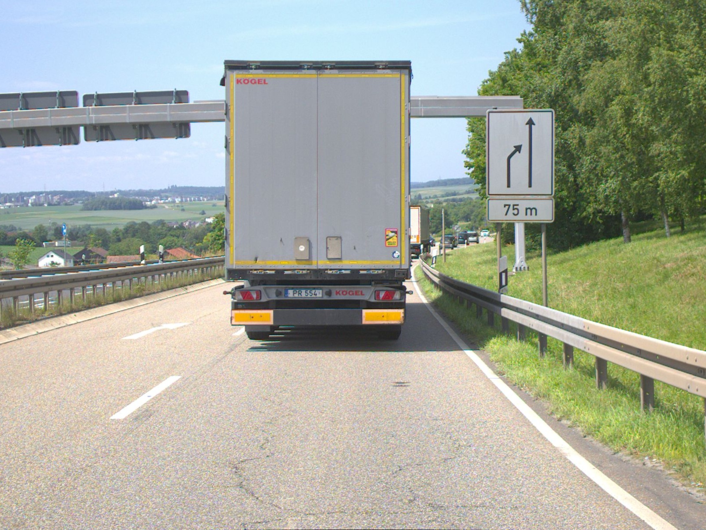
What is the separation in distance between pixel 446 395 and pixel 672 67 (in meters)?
24.9

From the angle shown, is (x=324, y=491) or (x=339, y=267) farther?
(x=339, y=267)

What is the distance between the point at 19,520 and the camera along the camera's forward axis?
831 centimetres

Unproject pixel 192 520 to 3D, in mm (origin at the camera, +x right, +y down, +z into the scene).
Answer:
(-881, 1392, 8310)

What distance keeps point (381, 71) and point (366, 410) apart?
7445 mm

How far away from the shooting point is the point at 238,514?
27.8 ft

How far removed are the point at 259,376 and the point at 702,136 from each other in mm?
24631

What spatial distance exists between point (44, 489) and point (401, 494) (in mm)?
2207

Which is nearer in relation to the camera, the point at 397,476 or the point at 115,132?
the point at 397,476

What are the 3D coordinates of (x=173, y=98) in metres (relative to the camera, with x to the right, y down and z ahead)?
(-6.69, -6.18, 56.46)

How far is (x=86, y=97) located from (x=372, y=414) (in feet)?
148

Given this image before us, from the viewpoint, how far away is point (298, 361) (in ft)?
64.6

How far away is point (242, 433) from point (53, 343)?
38.2 feet

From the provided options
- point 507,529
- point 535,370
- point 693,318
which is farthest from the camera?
point 693,318

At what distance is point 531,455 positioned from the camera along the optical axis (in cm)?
1092

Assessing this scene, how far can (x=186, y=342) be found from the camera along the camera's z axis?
75.8 ft

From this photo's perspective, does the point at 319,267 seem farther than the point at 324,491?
Yes

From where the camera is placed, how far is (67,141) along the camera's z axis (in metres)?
56.8

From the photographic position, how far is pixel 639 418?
11334mm

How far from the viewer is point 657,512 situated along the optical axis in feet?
28.4

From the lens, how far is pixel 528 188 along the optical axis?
1106 inches

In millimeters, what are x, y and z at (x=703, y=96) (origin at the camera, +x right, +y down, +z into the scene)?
(9002, -4292, 38847)

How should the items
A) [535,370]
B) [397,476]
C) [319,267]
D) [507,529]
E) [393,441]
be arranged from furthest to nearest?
[319,267], [535,370], [393,441], [397,476], [507,529]
